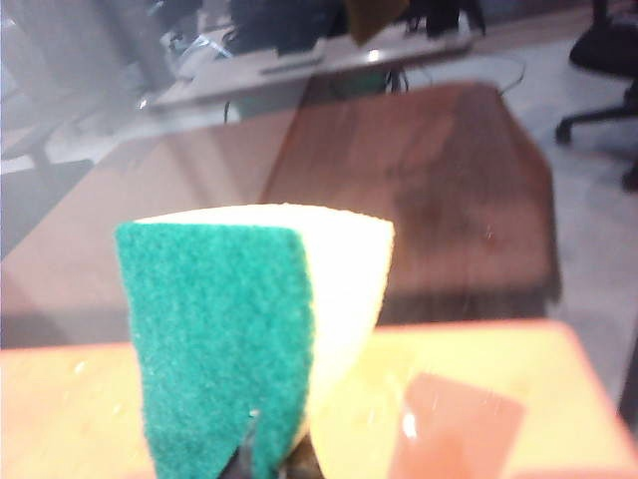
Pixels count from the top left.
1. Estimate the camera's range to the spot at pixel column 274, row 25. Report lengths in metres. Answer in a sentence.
The estimated depth of the spot at pixel column 274, row 25 from the camera is 0.97 metres.
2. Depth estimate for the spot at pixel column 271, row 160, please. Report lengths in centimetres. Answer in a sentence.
The camera sees the spot at pixel column 271, row 160 at a depth of 72 centimetres.
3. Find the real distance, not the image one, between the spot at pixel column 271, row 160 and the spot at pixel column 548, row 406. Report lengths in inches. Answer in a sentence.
A string stretched from the spot at pixel column 271, row 160 to the spot at pixel column 548, row 406 would measure 21 inches.
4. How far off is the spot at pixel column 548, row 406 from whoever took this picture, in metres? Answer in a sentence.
The estimated depth of the spot at pixel column 548, row 406 from the camera is 0.31 metres.
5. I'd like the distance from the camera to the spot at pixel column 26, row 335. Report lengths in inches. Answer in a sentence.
The depth of the spot at pixel column 26, row 335 is 21 inches.
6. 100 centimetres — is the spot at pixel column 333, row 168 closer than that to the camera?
yes
